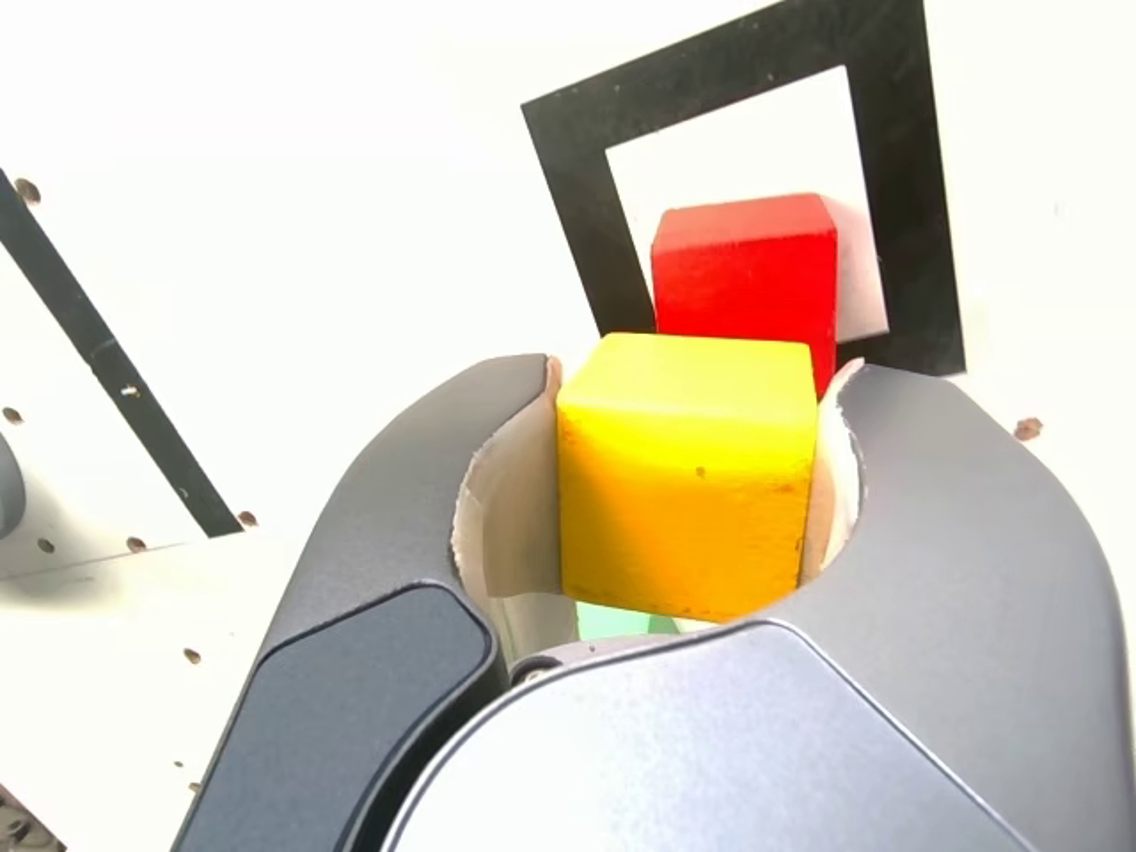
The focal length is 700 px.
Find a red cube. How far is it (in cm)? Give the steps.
Position in the image: (746, 279)
Endpoints: (654, 293), (836, 293)
Span in pixels = 836 - 654 = 182 px
Real span: about 4.0 cm
Distance from the camera = focal length * real span / span in pixels = 700 * 4.0 / 182 = 15.4 cm
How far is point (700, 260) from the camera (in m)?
0.154
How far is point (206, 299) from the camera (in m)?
0.232
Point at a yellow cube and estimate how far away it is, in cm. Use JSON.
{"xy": [689, 473], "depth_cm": 10.2}
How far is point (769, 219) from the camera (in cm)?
16.1
